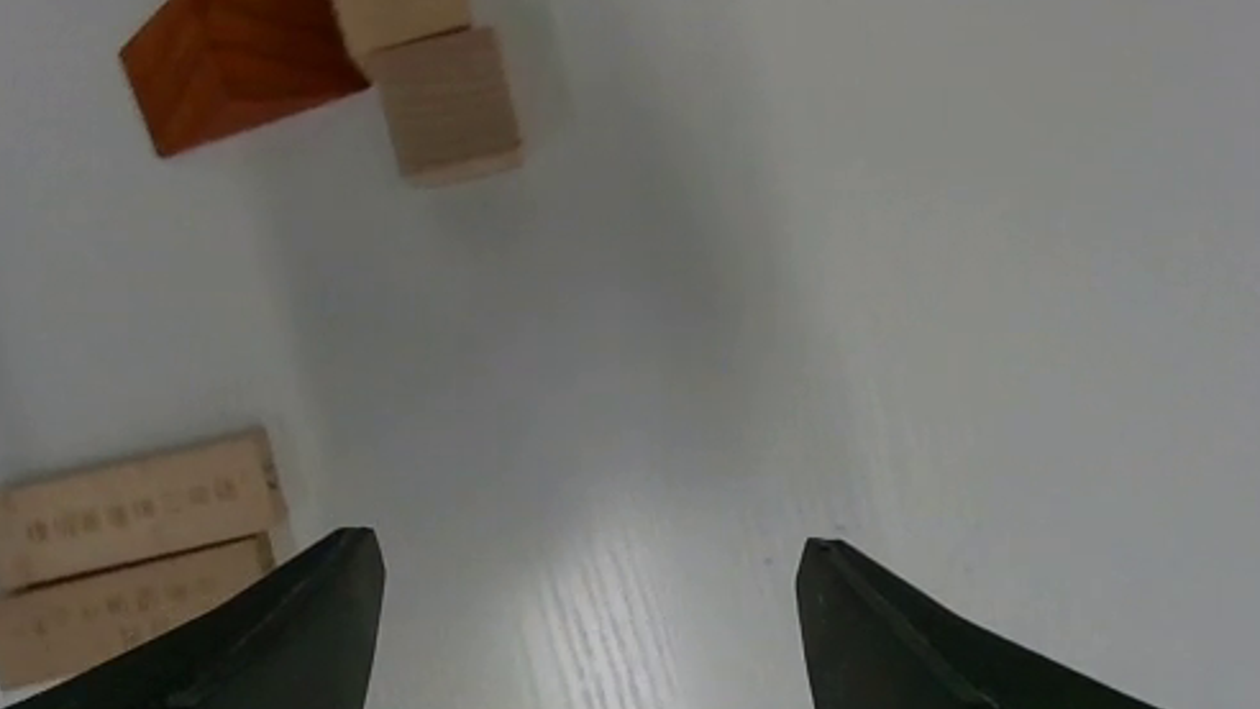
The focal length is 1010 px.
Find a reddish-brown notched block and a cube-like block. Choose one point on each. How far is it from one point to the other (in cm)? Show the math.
Reddish-brown notched block: pixel (239, 55), depth ≈ 23.8 cm
Cube-like block: pixel (444, 93), depth ≈ 23.7 cm
Offset across the image ≈ 5.0 cm
Depth offset = 23.8 − 23.7 = 0.1 cm
Distance = √(offset across the image² + depth offset²) = √(5.0² + 0.1²) = 5.0 cm
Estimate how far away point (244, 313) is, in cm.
26.6
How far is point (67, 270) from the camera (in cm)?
26.2
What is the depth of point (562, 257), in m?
0.27
